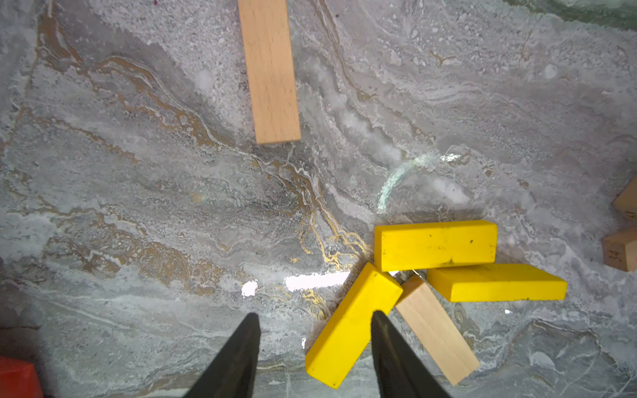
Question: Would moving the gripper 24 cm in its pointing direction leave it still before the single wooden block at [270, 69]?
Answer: no

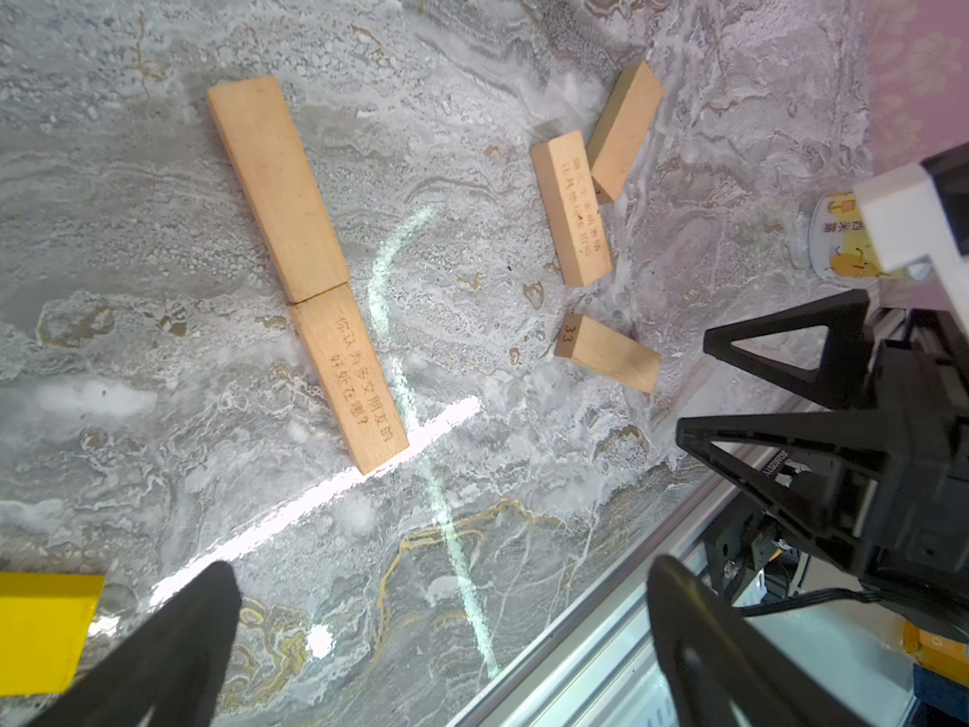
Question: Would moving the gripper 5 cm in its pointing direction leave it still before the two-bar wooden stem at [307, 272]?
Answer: yes

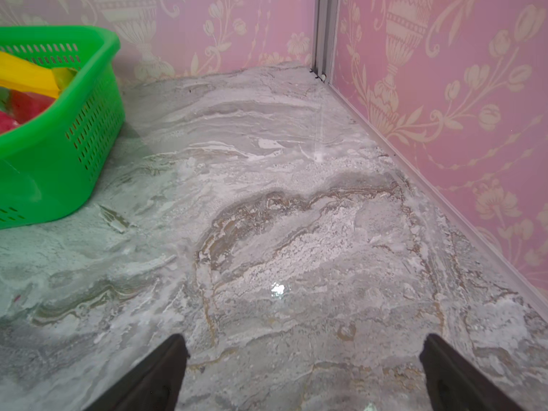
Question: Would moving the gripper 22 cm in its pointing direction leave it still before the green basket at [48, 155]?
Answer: no

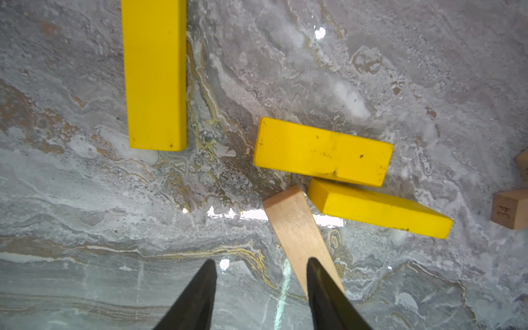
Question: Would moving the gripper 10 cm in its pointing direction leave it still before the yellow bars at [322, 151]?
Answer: no

